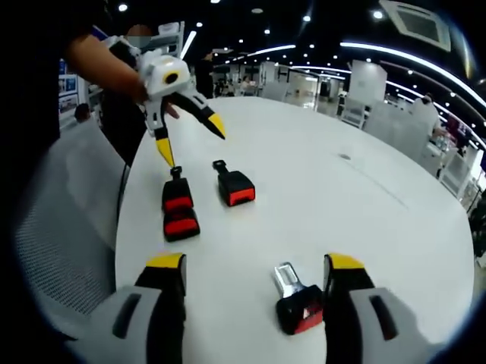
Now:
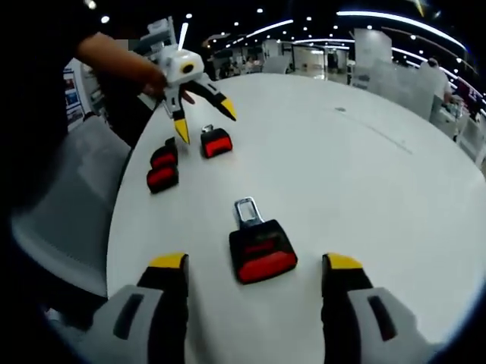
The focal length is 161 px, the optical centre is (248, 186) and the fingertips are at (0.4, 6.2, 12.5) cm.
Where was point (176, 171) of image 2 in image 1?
[196, 219]
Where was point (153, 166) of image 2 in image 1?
[166, 208]
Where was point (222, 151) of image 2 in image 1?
[244, 201]
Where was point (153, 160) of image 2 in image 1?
[165, 200]
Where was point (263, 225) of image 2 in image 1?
[305, 291]
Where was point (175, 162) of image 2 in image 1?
[192, 206]
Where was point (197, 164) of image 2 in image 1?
[217, 211]
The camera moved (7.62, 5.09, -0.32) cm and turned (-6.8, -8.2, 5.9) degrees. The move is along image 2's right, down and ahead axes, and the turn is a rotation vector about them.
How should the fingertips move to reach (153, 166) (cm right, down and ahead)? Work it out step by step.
Same point in image 1: (166, 208)
Lens distortion: too large to triangulate
Depth by eye ≈ 24.5 cm
Right of the camera ≈ -16.8 cm
Down from the camera ≈ -3.5 cm
From the fingertips = (right, down, depth) - fingertips = (-16.8, -3.5, 24.5) - (0.4, 6.2, 12.5) = (-17.2, -9.7, 12.0) cm
If I closed now, would that point be between the fingertips? no
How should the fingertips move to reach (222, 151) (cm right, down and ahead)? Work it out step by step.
Same point in image 1: (244, 201)
Lens distortion: small
Without the rotation = (244, 201) rotated by (6.8, 8.2, -5.9) degrees = (268, 181)
Parallax in x = 268 - 222 = 46 px
Pixels from centre = 268 - 248 = 20 px
Depth = (focal length × move right - pixels from centre × move ahead) / parallax = (161 × 7.62 - 20 × (-0.32)) / 46 = (1226.82 - (-6.4)) / 46 = 1233.22 / 46 = 26.8 cm
Right of the camera ≈ -4.5 cm
Down from the camera ≈ -6.0 cm
From the fingertips = (right, down, depth) - fingertips = (-4.5, -6.0, 26.8) - (0.4, 6.2, 12.5) = (-4.9, -12.2, 14.3) cm
If I closed now, would that point be between the fingertips? no
